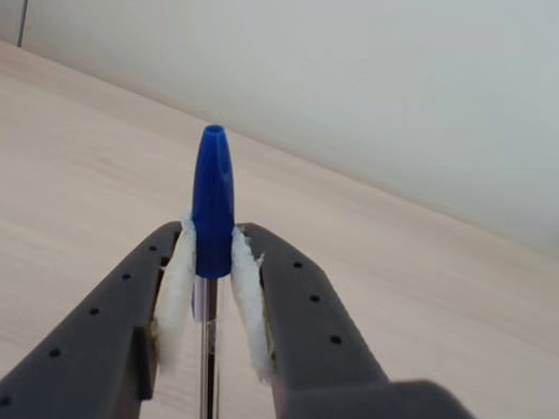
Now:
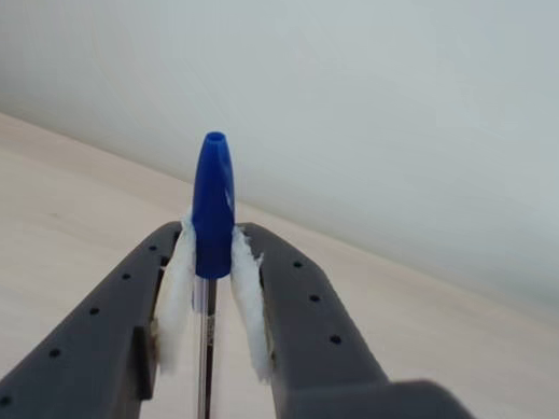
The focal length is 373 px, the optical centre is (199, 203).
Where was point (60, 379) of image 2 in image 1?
on the gripper
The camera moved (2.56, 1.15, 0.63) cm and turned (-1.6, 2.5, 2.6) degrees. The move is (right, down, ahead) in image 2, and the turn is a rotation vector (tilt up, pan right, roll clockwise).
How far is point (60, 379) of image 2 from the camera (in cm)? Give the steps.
Same point in image 1: it moves with the camera, so can't triangulate
Depth ≈ 6.0 cm
